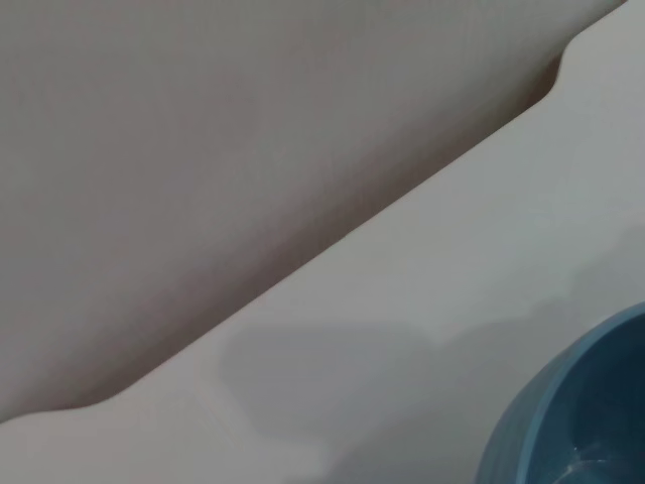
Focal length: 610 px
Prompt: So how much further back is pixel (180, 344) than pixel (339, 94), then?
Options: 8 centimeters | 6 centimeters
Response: 6 centimeters

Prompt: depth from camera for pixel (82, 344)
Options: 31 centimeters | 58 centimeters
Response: 31 centimeters

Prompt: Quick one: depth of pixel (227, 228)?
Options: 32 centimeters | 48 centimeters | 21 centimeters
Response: 32 centimeters

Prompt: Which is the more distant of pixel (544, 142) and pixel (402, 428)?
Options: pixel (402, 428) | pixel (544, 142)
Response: pixel (544, 142)

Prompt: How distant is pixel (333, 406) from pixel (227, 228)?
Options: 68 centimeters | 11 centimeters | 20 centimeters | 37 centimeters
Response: 11 centimeters

